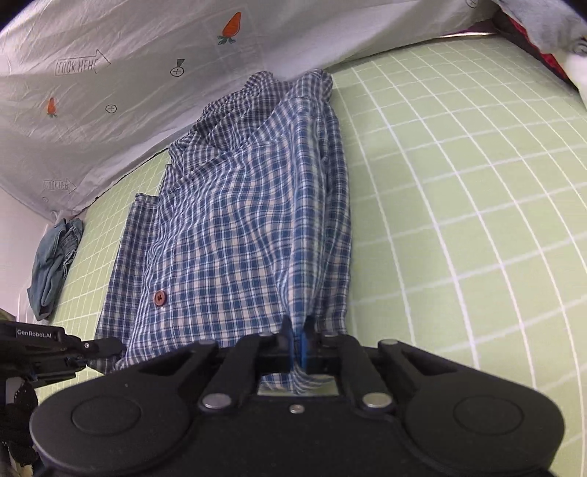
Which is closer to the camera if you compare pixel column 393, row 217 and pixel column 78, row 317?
pixel column 393, row 217
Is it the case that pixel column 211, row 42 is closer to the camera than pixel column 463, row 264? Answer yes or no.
no
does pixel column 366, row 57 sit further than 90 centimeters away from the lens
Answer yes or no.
no
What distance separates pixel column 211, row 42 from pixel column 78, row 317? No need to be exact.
approximately 55 centimeters
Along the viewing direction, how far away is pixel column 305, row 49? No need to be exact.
approximately 38 centimeters
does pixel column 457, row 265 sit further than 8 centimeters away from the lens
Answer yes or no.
yes
